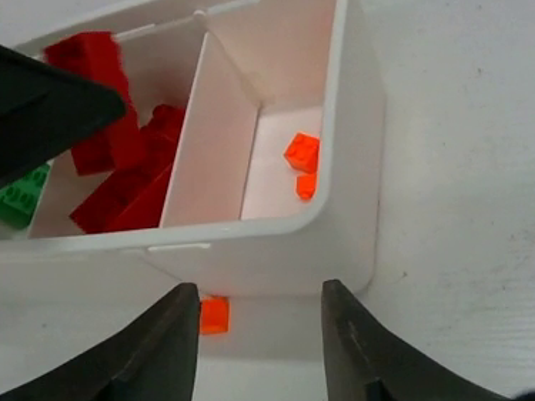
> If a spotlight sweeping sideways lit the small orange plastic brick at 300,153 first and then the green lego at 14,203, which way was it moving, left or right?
left
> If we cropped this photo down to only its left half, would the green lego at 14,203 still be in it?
yes
